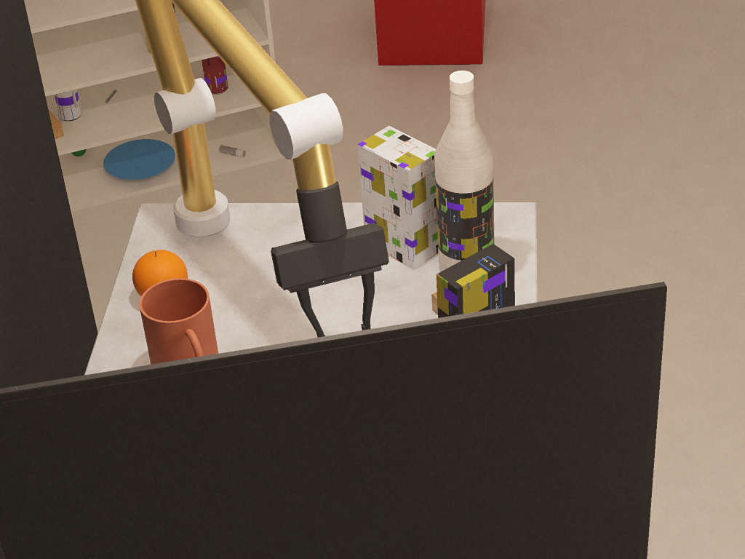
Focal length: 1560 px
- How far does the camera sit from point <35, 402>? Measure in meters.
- Estimated at 1.29 meters.
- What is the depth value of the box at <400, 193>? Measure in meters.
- Looks like 2.07 meters.
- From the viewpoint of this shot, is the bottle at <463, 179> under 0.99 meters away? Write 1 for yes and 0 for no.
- 0
